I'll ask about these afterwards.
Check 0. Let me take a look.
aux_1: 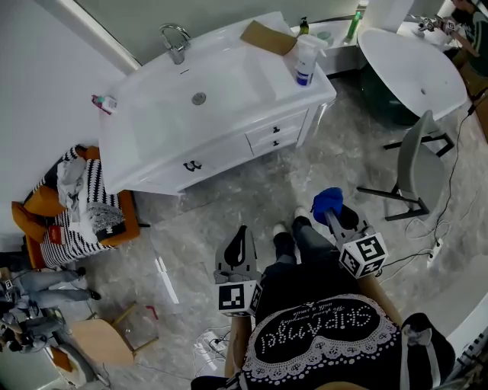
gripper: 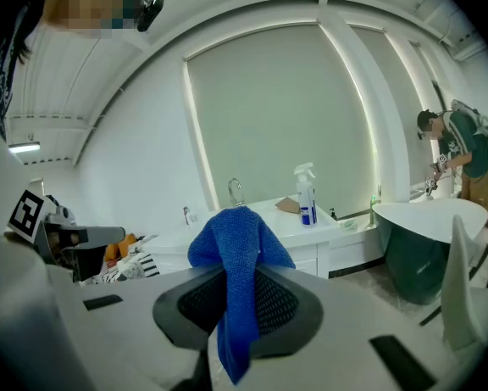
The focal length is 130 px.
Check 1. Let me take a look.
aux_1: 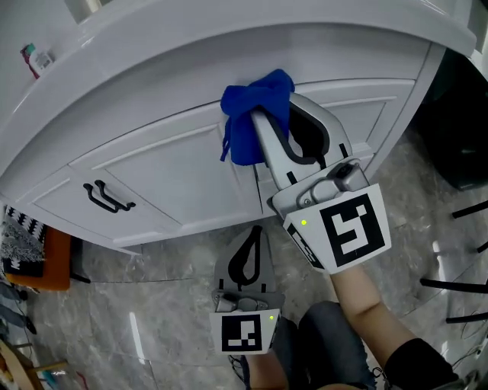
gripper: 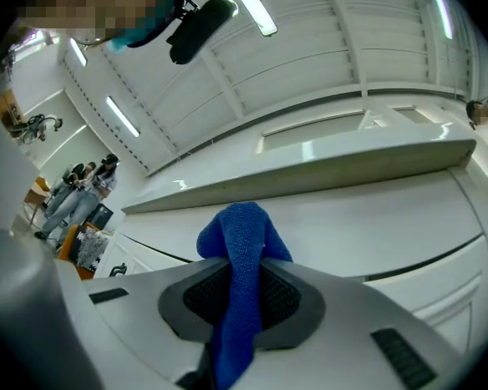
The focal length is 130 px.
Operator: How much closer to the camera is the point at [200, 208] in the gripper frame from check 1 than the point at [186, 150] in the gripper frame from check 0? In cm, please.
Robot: 78.3 cm.
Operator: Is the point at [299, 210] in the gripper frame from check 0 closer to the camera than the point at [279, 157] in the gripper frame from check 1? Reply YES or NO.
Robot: NO.
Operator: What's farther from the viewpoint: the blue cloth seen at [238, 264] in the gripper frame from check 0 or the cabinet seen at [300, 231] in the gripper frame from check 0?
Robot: The cabinet.
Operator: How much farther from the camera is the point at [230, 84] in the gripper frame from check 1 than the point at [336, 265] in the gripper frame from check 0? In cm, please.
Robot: 71.1 cm.
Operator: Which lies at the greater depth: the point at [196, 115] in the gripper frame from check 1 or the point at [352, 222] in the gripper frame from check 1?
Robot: The point at [196, 115] in the gripper frame from check 1.
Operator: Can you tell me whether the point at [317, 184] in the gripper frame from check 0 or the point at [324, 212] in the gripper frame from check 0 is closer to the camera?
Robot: The point at [324, 212] in the gripper frame from check 0.
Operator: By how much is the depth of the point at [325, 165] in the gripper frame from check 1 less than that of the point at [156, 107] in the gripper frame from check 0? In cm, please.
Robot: 89.5 cm.
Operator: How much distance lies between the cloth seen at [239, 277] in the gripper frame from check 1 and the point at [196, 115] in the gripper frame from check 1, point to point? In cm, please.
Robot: 273.9 cm.
